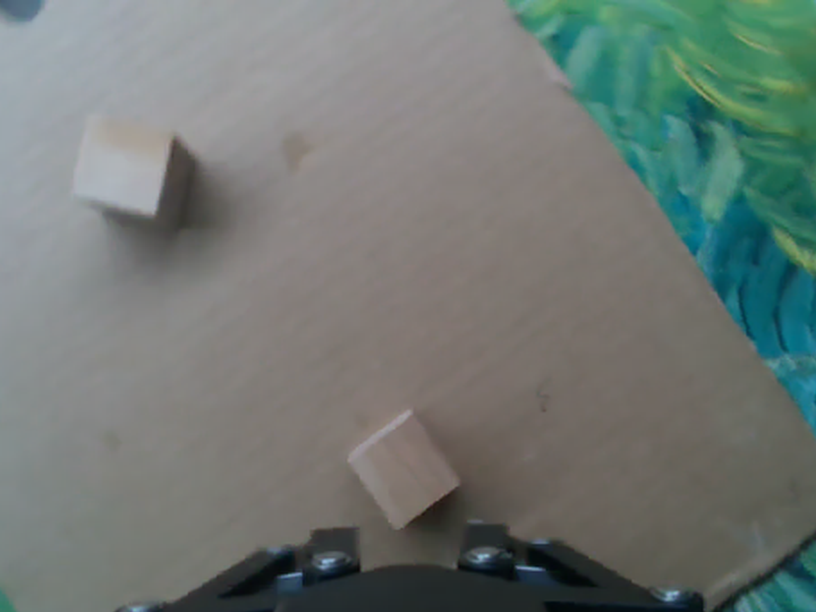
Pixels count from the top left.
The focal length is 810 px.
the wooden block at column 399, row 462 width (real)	2.8 cm
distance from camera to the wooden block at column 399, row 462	28.5 cm
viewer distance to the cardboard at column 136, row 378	31.0 cm
